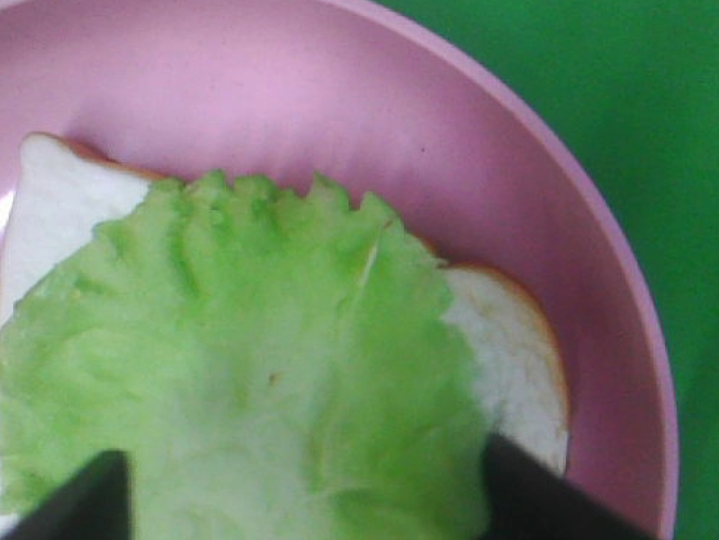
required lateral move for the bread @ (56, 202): left
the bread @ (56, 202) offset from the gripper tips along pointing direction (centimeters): 5.3
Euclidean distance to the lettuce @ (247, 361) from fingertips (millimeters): 38
